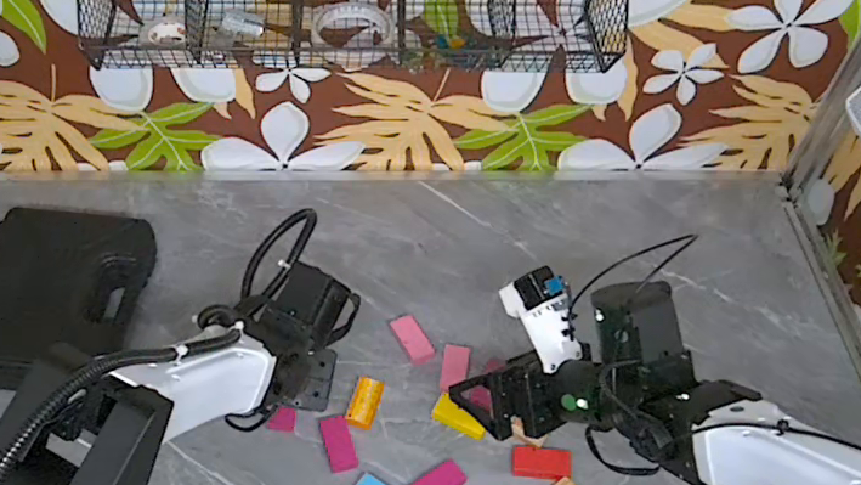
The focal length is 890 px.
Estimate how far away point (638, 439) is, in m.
0.699
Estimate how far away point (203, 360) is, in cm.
65.4
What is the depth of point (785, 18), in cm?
107.8
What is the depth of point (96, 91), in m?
1.161
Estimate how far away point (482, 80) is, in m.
1.147
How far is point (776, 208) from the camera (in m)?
1.210
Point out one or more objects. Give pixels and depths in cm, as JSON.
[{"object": "magenta block", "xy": [336, 436], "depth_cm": 98.2}, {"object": "black plastic case", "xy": [32, 259], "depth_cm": 106.2}, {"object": "magenta block", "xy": [439, 483], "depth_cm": 94.9}]
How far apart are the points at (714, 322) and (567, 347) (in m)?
0.371
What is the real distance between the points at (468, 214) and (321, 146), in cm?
22.6
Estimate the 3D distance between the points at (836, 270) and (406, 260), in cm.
58.4
